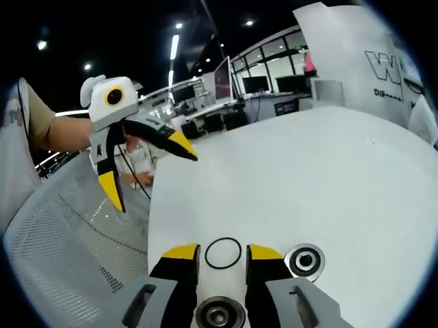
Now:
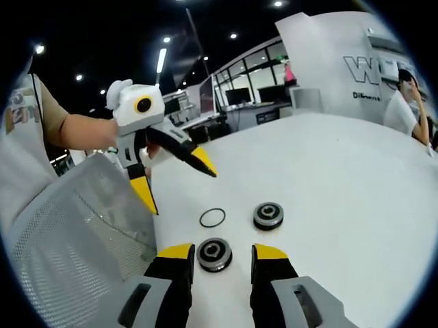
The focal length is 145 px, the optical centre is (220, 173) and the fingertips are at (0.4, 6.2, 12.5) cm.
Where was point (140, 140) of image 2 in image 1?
[117, 134]
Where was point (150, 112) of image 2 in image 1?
[121, 103]
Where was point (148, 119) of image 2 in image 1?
[120, 112]
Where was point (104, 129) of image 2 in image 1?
[83, 127]
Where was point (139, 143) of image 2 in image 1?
[118, 139]
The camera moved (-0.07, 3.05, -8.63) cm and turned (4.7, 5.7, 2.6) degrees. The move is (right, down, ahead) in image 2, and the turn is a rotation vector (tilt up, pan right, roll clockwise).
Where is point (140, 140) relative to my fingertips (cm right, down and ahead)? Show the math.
Match in image 1: (117, 134)
Lens distortion: too large to triangulate
Depth ≈ 20.8 cm
Right of the camera ≈ -13.1 cm
Down from the camera ≈ -5.5 cm
Offset = (right, down, depth) - fingertips = (-13.1, -5.5, 20.8) - (0.4, 6.2, 12.5) = (-13.5, -11.7, 8.3) cm
Between the fingers? no
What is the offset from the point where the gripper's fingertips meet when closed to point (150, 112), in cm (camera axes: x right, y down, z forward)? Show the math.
Match in image 1: (121, 103)
Lens distortion: too large to triangulate
Depth ≈ 17.8 cm
Right of the camera ≈ -10.1 cm
Down from the camera ≈ -8.8 cm
Offset = (right, down, depth) - fingertips = (-10.1, -8.8, 17.8) - (0.4, 6.2, 12.5) = (-10.5, -15.0, 5.3) cm
Between the fingers? no
